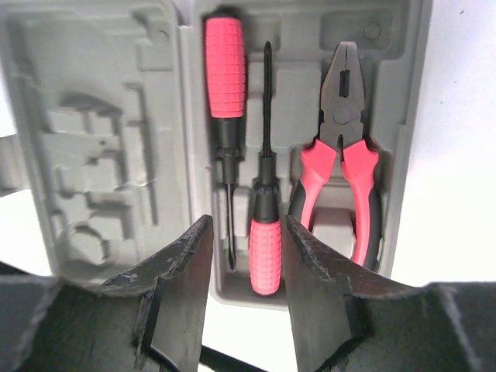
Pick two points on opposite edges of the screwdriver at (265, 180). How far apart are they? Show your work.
Actual size ≈ 15.9 cm
Opposite edges: (265, 44), (265, 294)
Size in pixels = 294 - 44 = 250 px
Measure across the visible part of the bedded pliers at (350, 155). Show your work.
Actual size ≈ 4.3 cm
Opposite edges: (301, 155), (378, 155)
Size in pixels = 378 - 301 = 77 px
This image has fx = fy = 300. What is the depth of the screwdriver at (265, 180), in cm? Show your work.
Depth = focal length * actual size / size in pixels = 300 * 15.9 / 250 = 19.1 cm
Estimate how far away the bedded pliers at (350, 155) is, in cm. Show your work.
Depth = focal length * actual size / size in pixels = 300 * 4.3 / 77 = 16.8 cm
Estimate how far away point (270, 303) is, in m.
0.21
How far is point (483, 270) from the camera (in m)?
0.20
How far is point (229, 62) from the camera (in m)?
0.17
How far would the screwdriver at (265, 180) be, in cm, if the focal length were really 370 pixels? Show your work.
Depth = focal length * actual size / size in pixels = 370 * 15.9 / 250 = 23.5 cm
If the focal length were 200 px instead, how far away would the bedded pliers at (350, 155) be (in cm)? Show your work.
Depth = focal length * actual size / size in pixels = 200 * 4.3 / 77 = 11.2 cm
